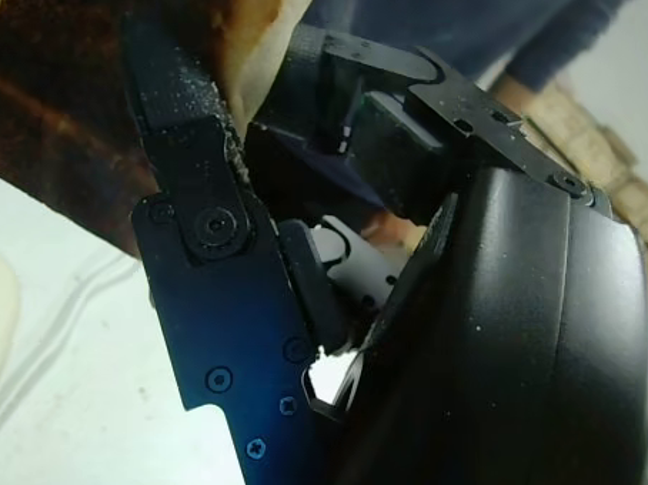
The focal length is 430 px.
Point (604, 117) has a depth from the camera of 318.9 cm.
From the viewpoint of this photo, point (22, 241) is 38.0 cm away.
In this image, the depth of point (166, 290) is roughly 7.4 cm.
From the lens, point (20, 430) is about 28.3 cm away.
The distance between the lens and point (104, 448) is 30.8 cm.
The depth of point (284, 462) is 6.7 cm.
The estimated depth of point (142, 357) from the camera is 37.7 cm.
